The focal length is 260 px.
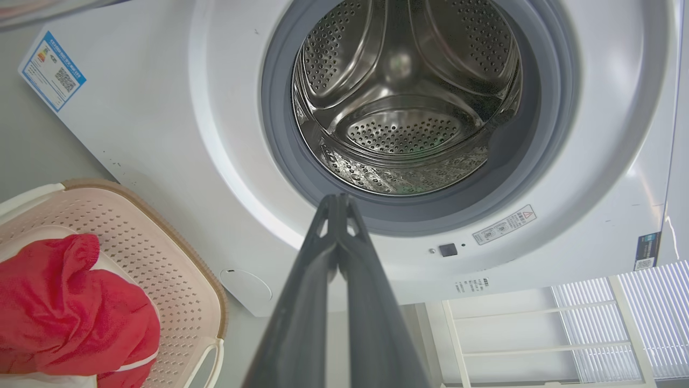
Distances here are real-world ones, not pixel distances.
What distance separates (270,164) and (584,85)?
0.370 metres

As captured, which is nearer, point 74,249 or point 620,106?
point 620,106

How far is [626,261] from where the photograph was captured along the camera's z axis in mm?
328

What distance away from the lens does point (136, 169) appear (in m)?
0.414

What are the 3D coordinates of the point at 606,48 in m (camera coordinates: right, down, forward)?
(0.242, -0.126, 0.228)

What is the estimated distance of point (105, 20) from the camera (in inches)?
11.32

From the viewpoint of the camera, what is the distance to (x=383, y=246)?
16.61 inches

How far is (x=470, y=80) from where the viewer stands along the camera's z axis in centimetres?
61.3

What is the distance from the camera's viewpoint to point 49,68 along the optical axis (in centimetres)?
34.1

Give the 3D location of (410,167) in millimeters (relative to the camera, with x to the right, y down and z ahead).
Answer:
(192, -53, 750)

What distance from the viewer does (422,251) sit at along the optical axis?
0.412m

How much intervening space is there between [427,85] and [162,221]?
1.989 feet

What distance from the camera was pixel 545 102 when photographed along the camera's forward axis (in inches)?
10.35

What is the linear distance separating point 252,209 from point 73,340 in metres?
0.246

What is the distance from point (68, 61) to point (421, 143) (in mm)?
710

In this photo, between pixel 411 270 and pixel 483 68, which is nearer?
pixel 411 270

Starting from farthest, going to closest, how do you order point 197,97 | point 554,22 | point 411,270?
point 411,270, point 197,97, point 554,22

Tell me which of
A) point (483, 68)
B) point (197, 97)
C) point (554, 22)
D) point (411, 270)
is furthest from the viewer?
point (483, 68)

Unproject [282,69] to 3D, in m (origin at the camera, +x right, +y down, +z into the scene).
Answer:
(-0.068, -0.134, 0.302)

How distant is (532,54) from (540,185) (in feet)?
0.504

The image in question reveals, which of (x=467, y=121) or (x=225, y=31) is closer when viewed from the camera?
(x=225, y=31)

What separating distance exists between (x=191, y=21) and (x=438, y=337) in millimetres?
2347

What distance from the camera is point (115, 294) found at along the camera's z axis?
1.095 feet
